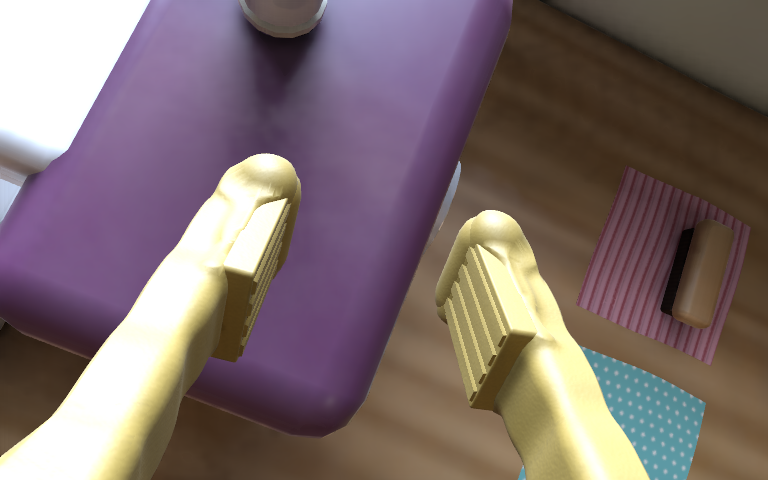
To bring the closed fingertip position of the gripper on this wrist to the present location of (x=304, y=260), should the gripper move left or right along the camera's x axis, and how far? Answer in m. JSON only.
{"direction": "left", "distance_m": 0.022}

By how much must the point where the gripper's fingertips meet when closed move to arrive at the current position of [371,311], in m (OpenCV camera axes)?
(-0.001, 0.023, 0.047)

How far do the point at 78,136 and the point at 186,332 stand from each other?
0.119 meters

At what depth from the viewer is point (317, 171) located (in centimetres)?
18.4

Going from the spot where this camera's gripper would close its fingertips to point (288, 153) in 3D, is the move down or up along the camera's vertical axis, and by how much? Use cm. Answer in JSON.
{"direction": "up", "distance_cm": 2.8}

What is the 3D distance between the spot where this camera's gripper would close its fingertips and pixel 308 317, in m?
0.052

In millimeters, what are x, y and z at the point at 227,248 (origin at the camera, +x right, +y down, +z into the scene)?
(-27, 1, 100)

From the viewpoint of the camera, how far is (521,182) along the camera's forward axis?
0.527m

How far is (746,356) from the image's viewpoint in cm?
54.6

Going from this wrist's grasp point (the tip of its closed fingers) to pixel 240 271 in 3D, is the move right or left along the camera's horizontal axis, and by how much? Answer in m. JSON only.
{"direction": "left", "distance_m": 0.021}

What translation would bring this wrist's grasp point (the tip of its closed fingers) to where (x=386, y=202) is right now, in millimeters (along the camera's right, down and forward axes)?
(4, -12, 51)

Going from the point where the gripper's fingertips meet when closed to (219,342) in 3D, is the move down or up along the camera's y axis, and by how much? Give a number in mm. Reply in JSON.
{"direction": "down", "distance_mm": 19}

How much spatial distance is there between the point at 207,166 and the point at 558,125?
1.429ft

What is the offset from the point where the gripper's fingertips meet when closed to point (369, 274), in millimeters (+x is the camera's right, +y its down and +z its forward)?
(-2, 11, 47)

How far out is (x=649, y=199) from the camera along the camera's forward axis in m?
0.549

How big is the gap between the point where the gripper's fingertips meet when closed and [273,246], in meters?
0.033

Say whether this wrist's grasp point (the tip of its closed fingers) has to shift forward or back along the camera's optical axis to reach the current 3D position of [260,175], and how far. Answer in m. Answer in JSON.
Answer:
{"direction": "back", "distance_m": 0.019}

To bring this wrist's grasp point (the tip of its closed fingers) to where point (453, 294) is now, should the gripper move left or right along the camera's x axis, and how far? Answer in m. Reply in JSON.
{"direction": "right", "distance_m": 0.019}

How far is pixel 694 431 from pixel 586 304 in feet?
0.507

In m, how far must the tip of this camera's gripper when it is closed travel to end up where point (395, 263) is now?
0.052
